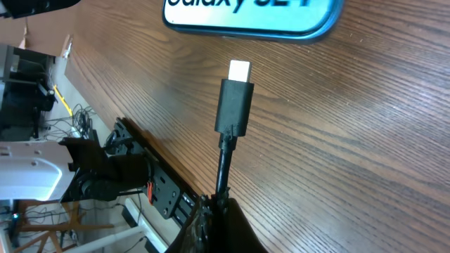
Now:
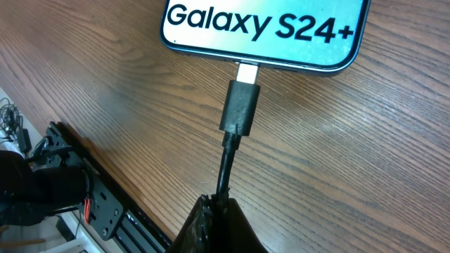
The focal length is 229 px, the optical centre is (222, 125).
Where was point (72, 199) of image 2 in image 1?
[137, 180]
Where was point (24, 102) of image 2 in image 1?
[96, 103]
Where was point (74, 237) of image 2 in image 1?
[137, 225]
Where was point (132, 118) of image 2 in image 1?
[184, 110]
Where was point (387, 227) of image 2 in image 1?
out of view
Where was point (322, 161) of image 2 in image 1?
[374, 142]
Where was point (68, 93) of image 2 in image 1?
[129, 92]
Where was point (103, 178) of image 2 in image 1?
[162, 165]
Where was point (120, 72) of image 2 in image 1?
[172, 69]
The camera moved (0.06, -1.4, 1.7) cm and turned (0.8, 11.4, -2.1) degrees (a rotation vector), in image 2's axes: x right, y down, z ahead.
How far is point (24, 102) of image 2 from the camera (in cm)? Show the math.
Same point in image 1: (96, 103)
Lens distortion: small
Corrected for the turn = (96, 103) rotated by (-0.8, -11.4, 2.1) degrees = (30, 97)
Parallax in x = 30 - 24 = 6 px, too small to triangulate
Depth ~ 51.6 cm
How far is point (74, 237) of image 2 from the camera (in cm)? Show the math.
Same point in image 1: (137, 225)
Lens distortion: small
Corrected for the turn = (137, 225) rotated by (-0.8, -11.4, 2.1) degrees = (75, 235)
Parallax in y = 235 - 237 = -2 px, too small to triangulate
Depth ~ 160.8 cm
